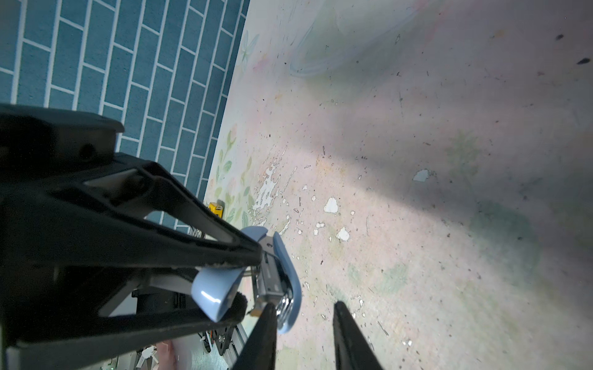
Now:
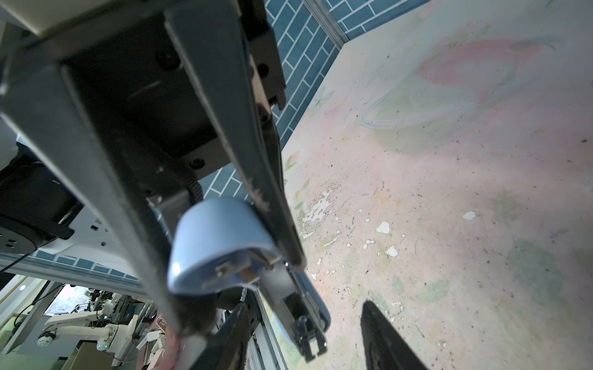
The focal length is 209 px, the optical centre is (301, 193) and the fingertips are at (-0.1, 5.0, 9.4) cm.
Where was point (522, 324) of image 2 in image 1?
[494, 313]
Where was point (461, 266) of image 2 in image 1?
[419, 244]
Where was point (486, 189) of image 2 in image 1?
[438, 135]
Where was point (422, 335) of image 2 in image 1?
[385, 333]
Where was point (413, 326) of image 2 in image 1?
[375, 323]
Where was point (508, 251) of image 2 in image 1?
[471, 218]
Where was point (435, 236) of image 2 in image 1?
[386, 209]
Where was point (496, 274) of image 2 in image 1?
[458, 250]
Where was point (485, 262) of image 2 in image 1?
[445, 237]
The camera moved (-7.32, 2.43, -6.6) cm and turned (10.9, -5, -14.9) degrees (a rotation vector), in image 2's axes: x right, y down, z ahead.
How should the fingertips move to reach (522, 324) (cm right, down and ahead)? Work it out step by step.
In image 1: (494, 313)
Lens distortion: small
Corrected for the turn = (494, 313) rotated by (-10.9, 5, 14.9) degrees = (516, 455)
Shift in y = 455 − 324 = 131 px
Pixels from centre = 455 − 193 = 262 px
Depth = (focal length × move down − pixels from centre × move ahead) / shift = (209 × 2.43 − 262 × (-6.6)) / 131 = (507.87 − (-1729.2)) / 131 = 2237.07 / 131 = 17.1 cm
Right of the camera ≈ 18.2 cm
Down from the camera ≈ 10.1 cm
Offset = (right, down, depth) − fingertips = (18.2, 10.1, 17.1) − (-0.1, 5.0, 9.4) = (18.3, 5.1, 7.7) cm
If I closed now, would that point be between the fingertips? no
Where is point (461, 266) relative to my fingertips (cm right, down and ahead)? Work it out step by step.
In image 1: (419, 244)
Lens distortion: small
Corrected for the turn = (419, 244) rotated by (-10.9, 5, 14.9) degrees = (430, 329)
Shift in y = 329 − 266 = 63 px
Pixels from centre = 329 − 193 = 136 px
Depth = (focal length × move down − pixels from centre × move ahead) / shift = (209 × 2.43 − 136 × (-6.6)) / 63 = (507.87 − (-897.6)) / 63 = 1405.47 / 63 = 22.3 cm
Right of the camera ≈ 17.1 cm
Down from the camera ≈ 7.3 cm
Offset = (right, down, depth) − fingertips = (17.1, 7.3, 22.3) − (-0.1, 5.0, 9.4) = (17.2, 2.3, 12.9) cm
If I closed now, would that point be between the fingertips? no
